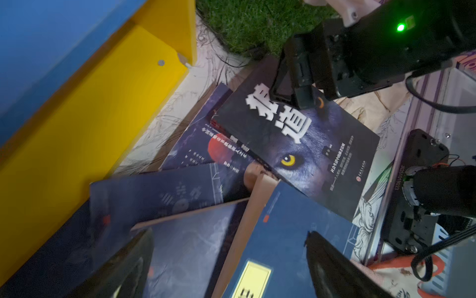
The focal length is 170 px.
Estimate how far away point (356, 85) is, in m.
0.158
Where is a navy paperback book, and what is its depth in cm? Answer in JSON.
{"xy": [316, 147], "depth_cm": 23.3}
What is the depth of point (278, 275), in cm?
16.9
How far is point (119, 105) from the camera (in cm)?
23.0
